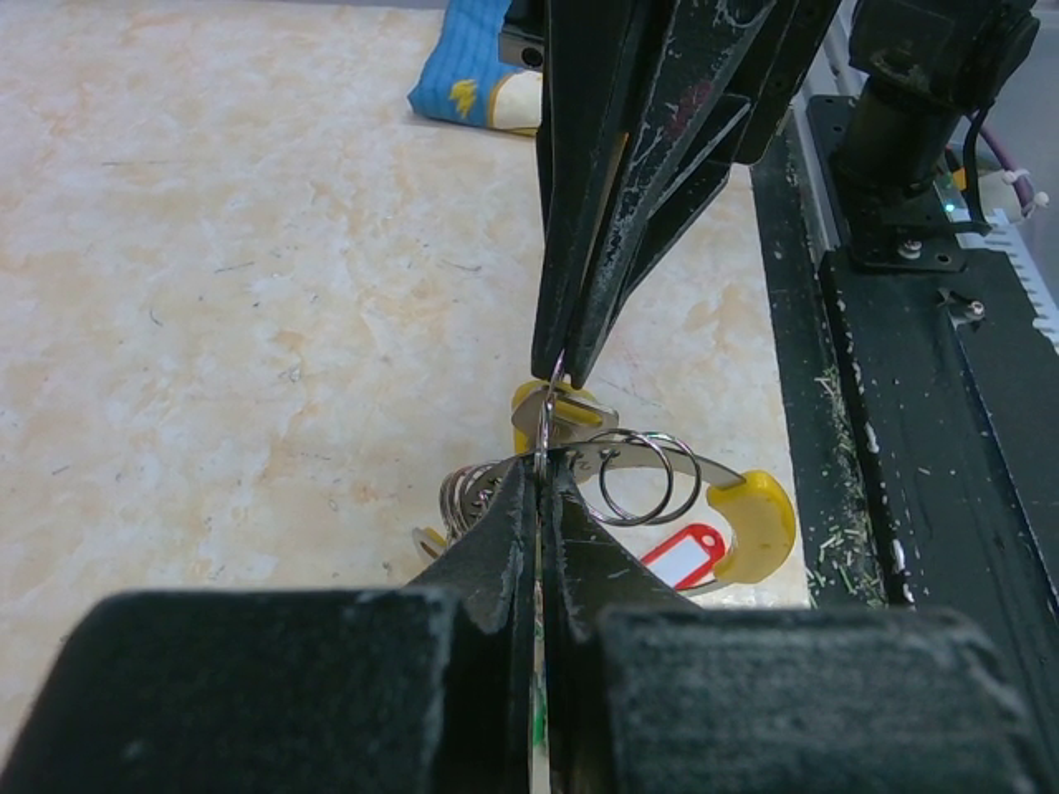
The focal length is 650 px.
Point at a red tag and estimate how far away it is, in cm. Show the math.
Location: (682, 561)
Endpoints: (670, 537), (708, 574)
Apparent size = sqrt((708 - 670)**2 + (574 - 537)**2) = 53 px
Physical size ~ 2.3 cm
Distance from the camera = focal length * physical size / apparent size = 650 * 2.3 / 53 = 28.2 cm
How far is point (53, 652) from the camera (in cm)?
26.5
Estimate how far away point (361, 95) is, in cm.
52.5
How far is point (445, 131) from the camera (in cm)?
49.3
